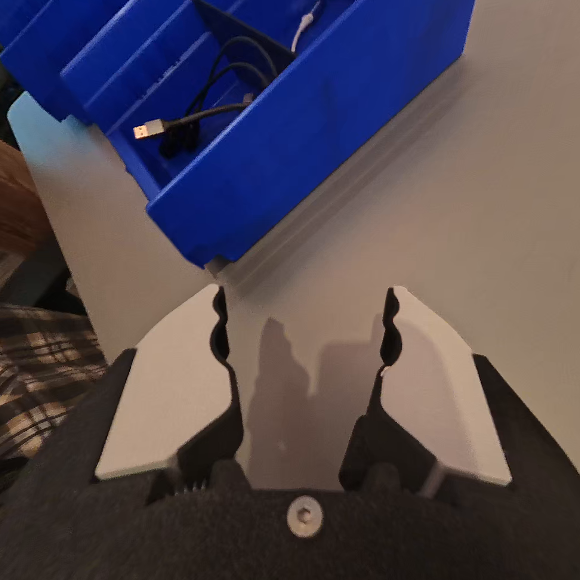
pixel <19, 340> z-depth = 14.0 inches
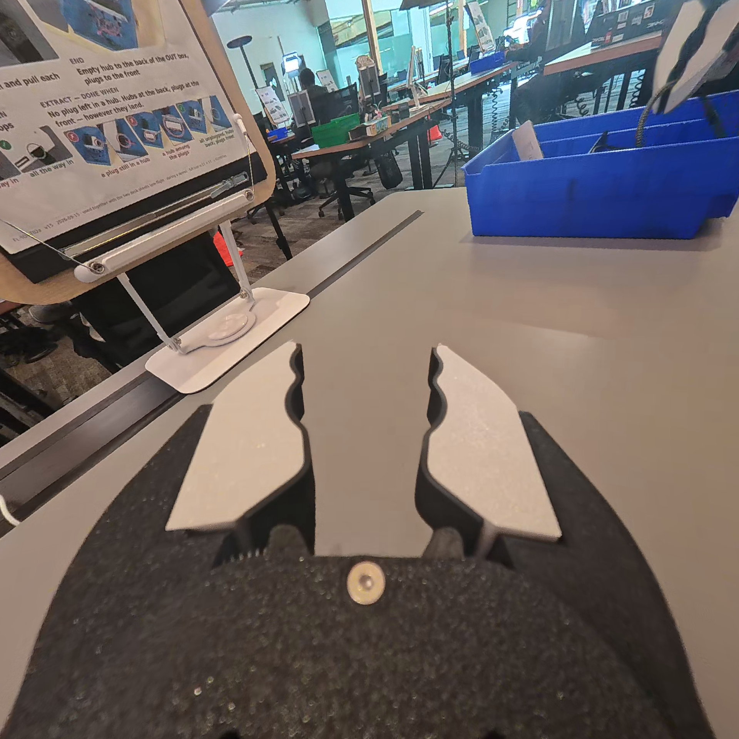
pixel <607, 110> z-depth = 123.0 inches
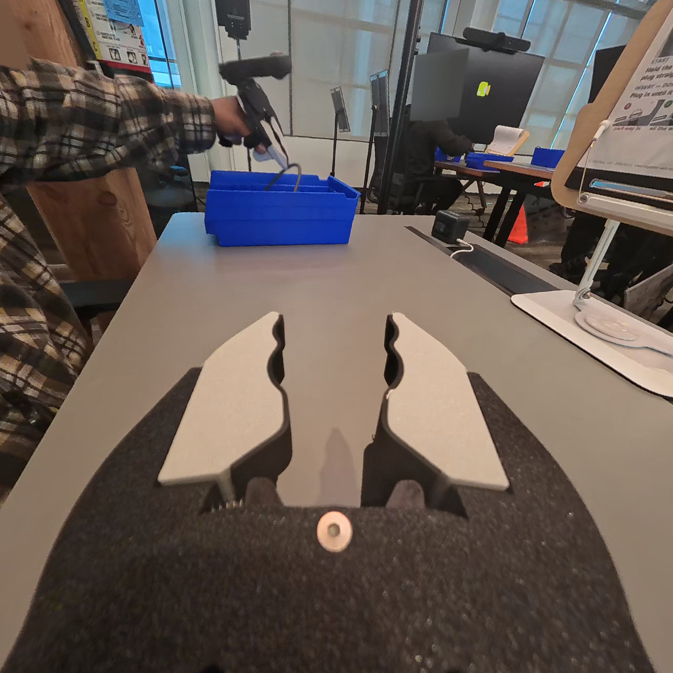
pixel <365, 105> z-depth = 179.0 inches
